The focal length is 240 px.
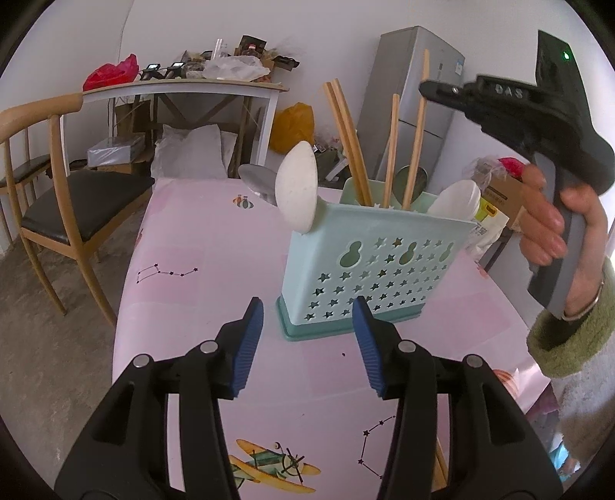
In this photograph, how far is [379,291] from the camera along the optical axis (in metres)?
0.212

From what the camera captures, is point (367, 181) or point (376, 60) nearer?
point (367, 181)

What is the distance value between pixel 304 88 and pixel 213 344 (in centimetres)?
217.1

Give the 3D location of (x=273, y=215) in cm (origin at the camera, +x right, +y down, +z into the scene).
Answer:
(-6.0, -5.0, 40.0)

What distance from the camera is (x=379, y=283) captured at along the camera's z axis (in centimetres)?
20.3

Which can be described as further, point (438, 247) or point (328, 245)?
point (438, 247)

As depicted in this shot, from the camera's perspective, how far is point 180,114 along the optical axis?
142.8 centimetres

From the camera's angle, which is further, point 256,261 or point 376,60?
point 376,60

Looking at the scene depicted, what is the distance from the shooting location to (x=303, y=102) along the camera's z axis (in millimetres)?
1807

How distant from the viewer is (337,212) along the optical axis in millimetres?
141

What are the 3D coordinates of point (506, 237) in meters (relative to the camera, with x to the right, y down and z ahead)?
(1.277, -0.048, 1.138)

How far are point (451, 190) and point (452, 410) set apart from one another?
0.188 meters

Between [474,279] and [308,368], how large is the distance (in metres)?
0.381

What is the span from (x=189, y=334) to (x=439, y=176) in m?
2.251

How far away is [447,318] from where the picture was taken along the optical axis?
0.912 feet

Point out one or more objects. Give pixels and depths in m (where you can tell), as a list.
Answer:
- pink table (192,292): 0.227 m
- star-punched utensil caddy (375,269): 0.187 m
- chopstick (419,130)

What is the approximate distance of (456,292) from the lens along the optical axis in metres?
0.335

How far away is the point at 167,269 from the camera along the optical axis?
24.3cm
